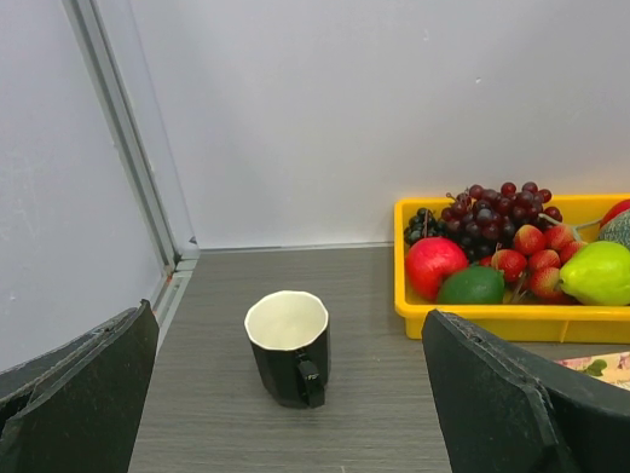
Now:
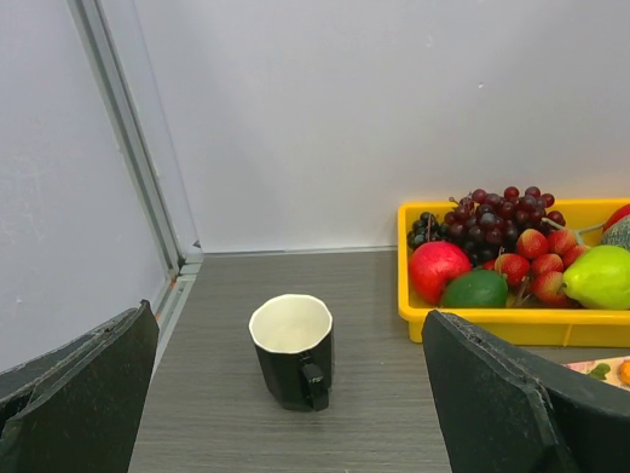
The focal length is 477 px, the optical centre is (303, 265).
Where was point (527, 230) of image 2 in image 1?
[524, 226]
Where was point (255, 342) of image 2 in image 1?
[251, 339]
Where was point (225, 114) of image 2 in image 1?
[221, 109]
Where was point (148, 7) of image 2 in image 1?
[142, 1]
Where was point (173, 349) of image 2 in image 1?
[169, 345]
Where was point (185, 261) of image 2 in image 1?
[181, 258]
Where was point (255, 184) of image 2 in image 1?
[251, 180]
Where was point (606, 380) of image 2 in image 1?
[603, 377]
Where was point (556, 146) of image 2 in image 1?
[554, 142]
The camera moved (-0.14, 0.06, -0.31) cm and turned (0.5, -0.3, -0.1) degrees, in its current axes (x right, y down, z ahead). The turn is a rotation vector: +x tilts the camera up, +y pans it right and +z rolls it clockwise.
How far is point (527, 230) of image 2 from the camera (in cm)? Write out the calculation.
Same point in image 1: (524, 226)
Lens distortion: small
Corrected for the turn = (524, 226) rotated by (-0.5, 0.3, 0.1) degrees = (527, 230)
Disparity in x = 527 - 527 = 0 px, too small to triangulate
Estimated depth ≈ 59.5 cm
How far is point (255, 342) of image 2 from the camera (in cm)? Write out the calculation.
Same point in image 1: (251, 339)
Lens distortion: small
Corrected for the turn = (251, 339) rotated by (-0.5, 0.3, 0.1) degrees = (253, 343)
Disparity in x = 253 - 255 = -2 px, too small to triangulate
Estimated depth ≈ 45.8 cm
